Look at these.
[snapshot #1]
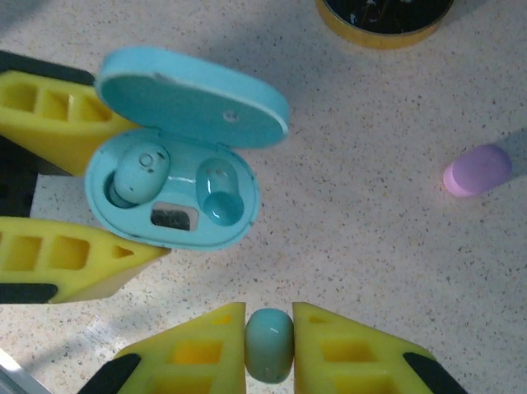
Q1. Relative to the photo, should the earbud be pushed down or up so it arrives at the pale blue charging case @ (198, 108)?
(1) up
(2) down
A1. (1)

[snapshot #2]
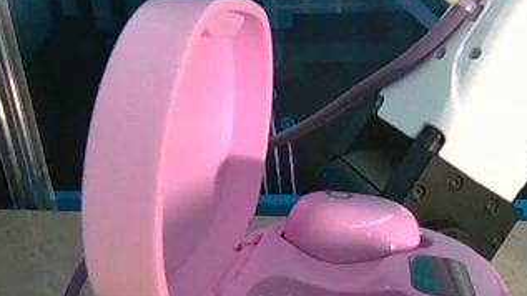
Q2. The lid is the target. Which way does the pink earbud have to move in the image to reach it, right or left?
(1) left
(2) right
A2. (1)

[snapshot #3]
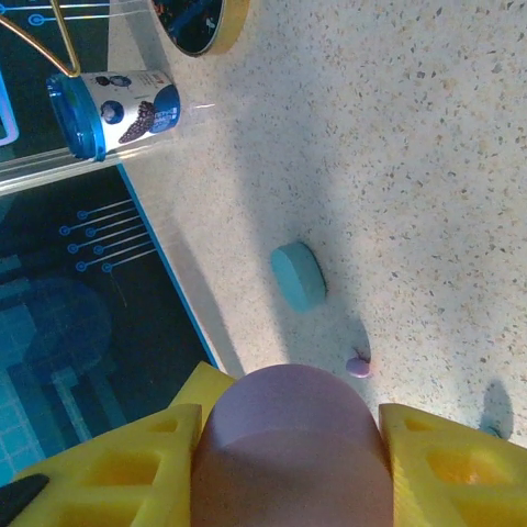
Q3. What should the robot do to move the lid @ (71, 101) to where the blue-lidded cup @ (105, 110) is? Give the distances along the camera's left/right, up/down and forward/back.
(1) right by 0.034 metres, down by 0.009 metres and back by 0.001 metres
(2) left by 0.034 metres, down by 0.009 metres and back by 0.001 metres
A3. (1)

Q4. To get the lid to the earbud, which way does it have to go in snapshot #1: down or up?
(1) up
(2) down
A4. (2)

